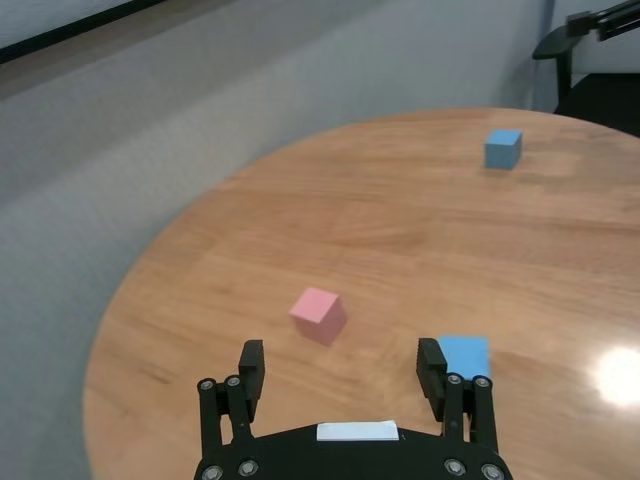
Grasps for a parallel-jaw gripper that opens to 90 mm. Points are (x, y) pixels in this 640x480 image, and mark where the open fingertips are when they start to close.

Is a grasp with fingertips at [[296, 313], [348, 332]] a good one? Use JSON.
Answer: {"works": true}

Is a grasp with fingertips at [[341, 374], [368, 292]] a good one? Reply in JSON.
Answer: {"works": false, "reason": "slips"}

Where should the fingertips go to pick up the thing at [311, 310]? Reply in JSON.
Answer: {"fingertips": [[290, 324], [355, 315]]}

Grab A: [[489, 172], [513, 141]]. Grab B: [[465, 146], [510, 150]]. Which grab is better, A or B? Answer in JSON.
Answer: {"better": "A", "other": "finger_hits_object"}

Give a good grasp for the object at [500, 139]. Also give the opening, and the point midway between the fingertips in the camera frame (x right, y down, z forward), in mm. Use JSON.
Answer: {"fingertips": [[480, 154], [528, 158]], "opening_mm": 51, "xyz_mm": [207, -96, 428]}

